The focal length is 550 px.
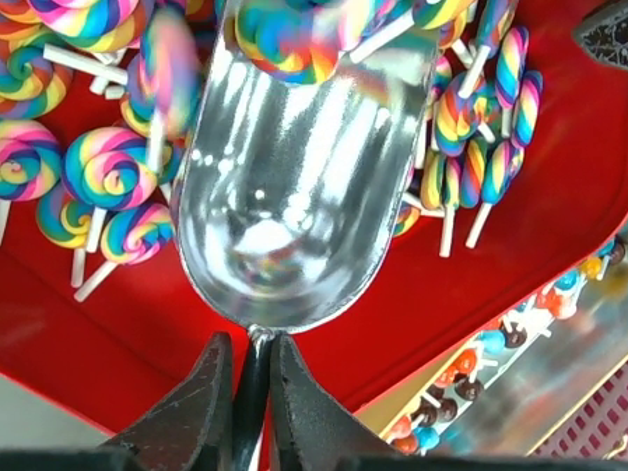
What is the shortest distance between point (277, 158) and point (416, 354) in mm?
105

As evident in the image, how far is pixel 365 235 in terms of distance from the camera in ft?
0.47

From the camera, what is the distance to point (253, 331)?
0.434 feet

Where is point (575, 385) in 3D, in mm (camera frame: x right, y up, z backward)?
(143, -83, -307)

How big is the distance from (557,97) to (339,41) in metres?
0.10

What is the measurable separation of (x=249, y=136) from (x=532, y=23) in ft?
0.37

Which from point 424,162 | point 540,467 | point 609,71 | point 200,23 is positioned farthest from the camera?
point 424,162

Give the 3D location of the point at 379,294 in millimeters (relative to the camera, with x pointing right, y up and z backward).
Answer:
(27, -24, -228)

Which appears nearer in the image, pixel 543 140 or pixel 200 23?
pixel 200 23

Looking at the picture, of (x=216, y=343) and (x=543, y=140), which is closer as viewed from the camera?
(x=216, y=343)

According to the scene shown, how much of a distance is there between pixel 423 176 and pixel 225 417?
5.66 inches

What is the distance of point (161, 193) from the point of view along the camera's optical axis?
6.82 inches

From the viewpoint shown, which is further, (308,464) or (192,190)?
(192,190)

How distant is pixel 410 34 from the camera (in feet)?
0.46

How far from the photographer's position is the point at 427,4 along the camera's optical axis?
0.443ft

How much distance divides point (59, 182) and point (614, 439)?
0.31 meters

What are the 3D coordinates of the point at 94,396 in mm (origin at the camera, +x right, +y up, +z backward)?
(-73, -53, -173)

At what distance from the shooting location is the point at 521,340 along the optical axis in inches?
12.47

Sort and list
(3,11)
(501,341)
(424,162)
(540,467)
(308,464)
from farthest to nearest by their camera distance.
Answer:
1. (501,341)
2. (424,162)
3. (3,11)
4. (308,464)
5. (540,467)

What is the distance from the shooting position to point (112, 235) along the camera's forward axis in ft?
0.55

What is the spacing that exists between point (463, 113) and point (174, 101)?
0.10 meters

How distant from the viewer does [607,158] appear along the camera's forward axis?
0.646 ft

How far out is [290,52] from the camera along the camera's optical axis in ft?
0.41
